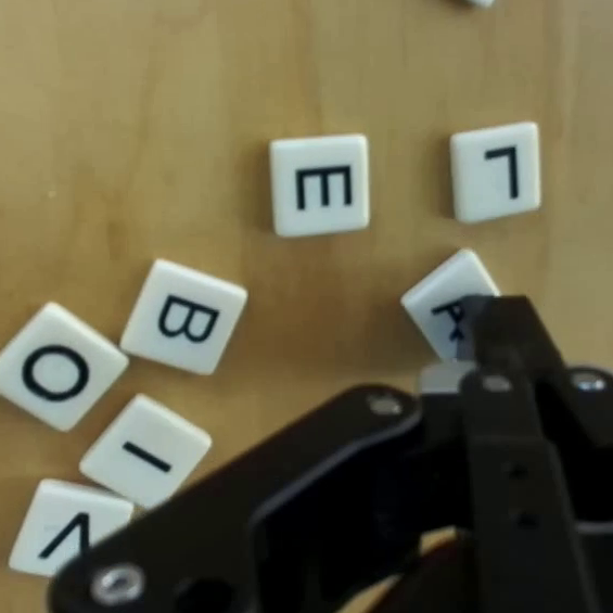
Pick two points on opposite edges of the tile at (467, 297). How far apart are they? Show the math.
True size ≈ 1.9 cm
Edge pixels: (422, 334), (492, 278)
Size in pixels = √((492 − 422)² + (334 − 278)²) = 90 px
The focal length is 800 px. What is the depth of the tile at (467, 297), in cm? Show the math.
Depth = focal length × true size ÷ size in pixels = 800 × 1.9 ÷ 90 = 16.9 cm
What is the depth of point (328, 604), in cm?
11.1
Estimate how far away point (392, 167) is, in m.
0.16
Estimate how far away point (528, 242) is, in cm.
17.7
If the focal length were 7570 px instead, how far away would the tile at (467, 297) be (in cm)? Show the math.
Depth = focal length × true size ÷ size in pixels = 7570 × 1.9 ÷ 90 = 159.8 cm
